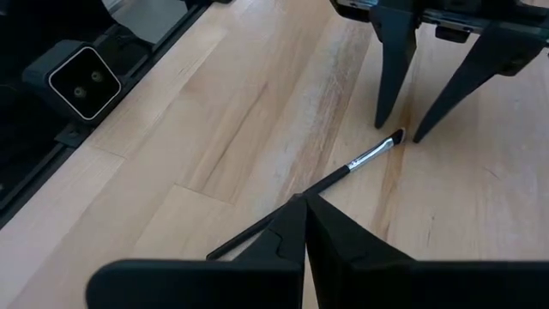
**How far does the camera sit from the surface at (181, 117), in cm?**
22.5 cm or so.

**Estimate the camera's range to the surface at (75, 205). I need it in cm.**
About 18.6 cm from the camera.

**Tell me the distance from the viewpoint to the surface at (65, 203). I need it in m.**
0.188 m, roughly.

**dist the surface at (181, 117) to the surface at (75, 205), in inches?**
Best guess: 3.8 in.

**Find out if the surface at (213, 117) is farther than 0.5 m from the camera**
No.

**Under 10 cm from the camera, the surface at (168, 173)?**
No.

